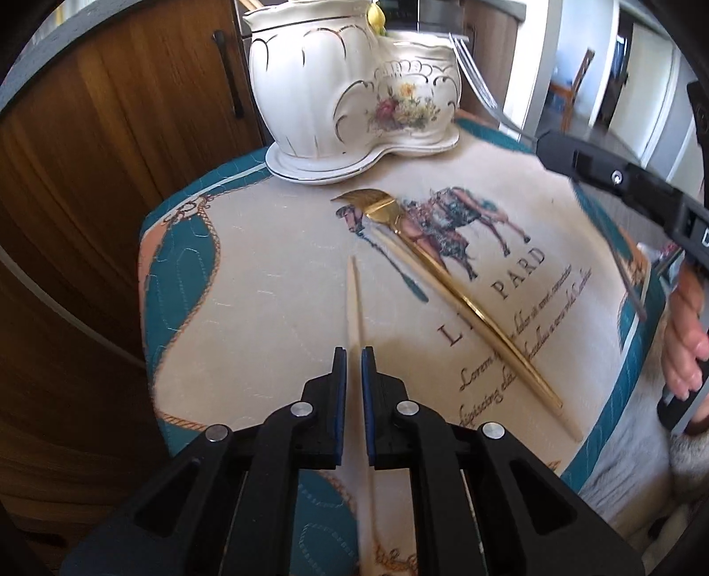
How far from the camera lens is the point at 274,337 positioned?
148 millimetres

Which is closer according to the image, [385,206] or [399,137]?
[385,206]

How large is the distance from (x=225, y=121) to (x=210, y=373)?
374 millimetres

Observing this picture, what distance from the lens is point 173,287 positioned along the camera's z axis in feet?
0.542

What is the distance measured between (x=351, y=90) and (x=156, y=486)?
0.671 feet

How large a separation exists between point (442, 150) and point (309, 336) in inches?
7.91

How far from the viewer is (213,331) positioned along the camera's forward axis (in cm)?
15.0

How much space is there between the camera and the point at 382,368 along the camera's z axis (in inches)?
5.38

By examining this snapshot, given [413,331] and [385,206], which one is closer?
[413,331]

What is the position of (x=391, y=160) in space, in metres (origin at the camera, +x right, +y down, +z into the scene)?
(0.037, -0.122, 0.232)

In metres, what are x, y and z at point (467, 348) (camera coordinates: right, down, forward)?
(0.065, 0.032, 0.139)

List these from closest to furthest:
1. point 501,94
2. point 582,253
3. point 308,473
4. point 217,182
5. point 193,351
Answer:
point 308,473 < point 193,351 < point 582,253 < point 217,182 < point 501,94

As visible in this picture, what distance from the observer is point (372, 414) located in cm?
8.0

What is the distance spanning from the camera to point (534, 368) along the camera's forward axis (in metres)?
0.128

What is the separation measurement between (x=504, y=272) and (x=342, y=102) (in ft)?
0.505

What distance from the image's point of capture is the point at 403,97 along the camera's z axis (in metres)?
0.163

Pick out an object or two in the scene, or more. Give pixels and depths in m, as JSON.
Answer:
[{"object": "white ceramic twin-pot utensil holder", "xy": [355, 98], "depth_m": 0.143}, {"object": "pale chopstick", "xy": [355, 293], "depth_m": 0.162}, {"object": "gold fork", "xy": [448, 275], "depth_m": 0.163}, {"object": "table", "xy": [266, 248], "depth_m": 0.182}]

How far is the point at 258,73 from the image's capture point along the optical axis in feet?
0.411
